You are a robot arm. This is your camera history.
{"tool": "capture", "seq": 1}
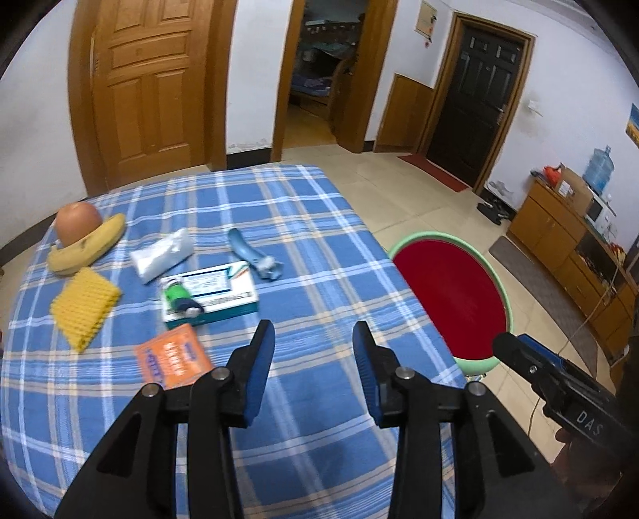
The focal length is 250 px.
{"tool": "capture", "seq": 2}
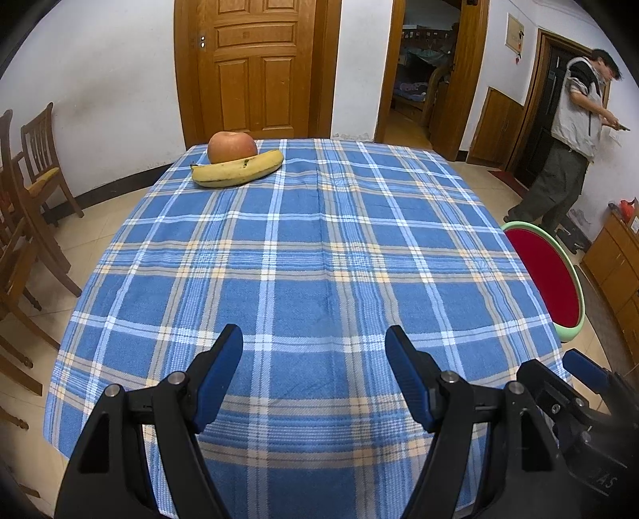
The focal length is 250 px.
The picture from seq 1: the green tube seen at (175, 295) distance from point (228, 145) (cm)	157
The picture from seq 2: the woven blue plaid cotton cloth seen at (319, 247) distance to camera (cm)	24
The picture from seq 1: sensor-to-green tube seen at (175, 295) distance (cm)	17
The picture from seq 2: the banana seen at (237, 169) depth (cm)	30
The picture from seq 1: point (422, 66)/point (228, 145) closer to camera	point (228, 145)
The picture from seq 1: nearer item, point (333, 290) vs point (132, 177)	point (333, 290)
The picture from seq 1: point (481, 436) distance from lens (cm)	4
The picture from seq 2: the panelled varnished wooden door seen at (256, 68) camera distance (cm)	122
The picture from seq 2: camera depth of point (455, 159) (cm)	200
